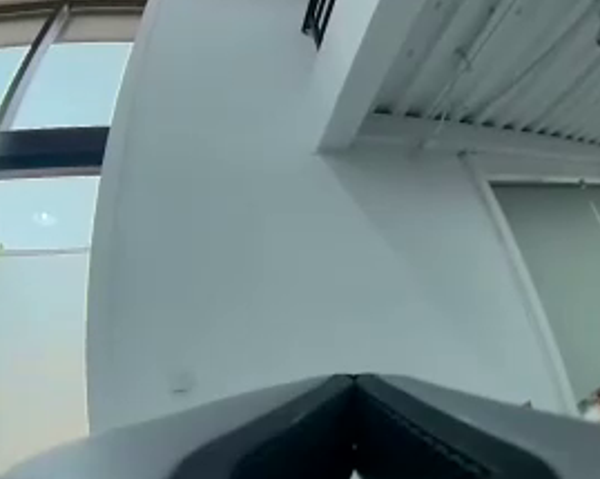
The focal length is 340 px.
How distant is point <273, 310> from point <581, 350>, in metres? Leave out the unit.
2.25
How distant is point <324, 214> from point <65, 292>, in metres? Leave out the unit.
1.41
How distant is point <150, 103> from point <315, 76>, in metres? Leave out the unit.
0.97
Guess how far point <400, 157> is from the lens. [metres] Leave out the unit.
2.02
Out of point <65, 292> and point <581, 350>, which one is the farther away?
point <581, 350>
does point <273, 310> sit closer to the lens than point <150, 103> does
yes
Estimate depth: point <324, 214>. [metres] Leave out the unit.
1.73
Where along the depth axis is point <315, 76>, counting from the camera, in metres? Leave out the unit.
1.82
